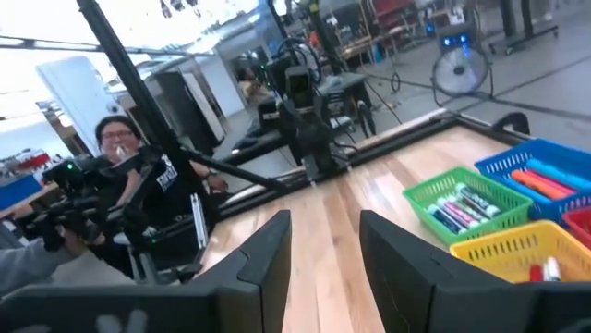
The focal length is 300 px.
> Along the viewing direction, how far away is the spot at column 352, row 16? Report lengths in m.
4.233 metres.
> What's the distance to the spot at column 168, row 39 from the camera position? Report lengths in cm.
406.6 centimetres.
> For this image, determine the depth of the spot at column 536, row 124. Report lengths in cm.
232.6 centimetres.
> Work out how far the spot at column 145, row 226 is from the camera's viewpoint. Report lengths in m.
0.907 metres.
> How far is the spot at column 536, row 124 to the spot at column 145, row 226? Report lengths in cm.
278.6 centimetres.
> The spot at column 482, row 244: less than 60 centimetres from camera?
Yep.
